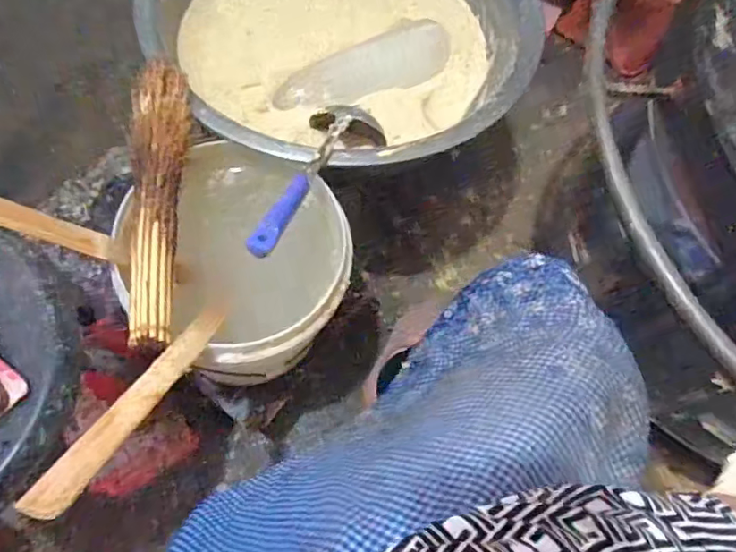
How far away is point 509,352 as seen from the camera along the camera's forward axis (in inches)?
20.27

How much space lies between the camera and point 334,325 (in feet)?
2.840

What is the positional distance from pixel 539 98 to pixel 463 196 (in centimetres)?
36.6

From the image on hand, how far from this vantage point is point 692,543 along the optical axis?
1.000 feet

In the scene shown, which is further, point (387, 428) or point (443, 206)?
point (443, 206)

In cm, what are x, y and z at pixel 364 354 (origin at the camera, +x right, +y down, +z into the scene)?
(-0.7, 12.9, 89.5)

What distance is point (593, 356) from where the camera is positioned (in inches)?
18.59

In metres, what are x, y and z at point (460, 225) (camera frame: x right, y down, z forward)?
(0.182, -0.100, 1.104)

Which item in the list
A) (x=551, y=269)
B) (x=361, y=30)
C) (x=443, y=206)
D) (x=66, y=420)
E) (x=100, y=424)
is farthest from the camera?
(x=443, y=206)

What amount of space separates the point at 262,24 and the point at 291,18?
1.79 inches

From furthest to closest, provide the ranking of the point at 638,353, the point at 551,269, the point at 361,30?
the point at 361,30, the point at 638,353, the point at 551,269

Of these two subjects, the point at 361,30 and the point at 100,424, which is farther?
the point at 361,30

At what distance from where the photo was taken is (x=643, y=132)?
25.58 inches

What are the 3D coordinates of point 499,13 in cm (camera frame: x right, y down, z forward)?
(19.7, -39.6, 83.9)

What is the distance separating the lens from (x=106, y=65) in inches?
46.70

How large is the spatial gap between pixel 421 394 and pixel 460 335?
84mm

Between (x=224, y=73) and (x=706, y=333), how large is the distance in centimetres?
65.6

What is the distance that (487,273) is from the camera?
68.5 cm

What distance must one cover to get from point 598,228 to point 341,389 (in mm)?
445

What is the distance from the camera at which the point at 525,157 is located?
48.20 inches

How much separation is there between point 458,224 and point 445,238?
3.9cm

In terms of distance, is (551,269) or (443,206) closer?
(551,269)

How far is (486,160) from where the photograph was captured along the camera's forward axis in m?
1.135
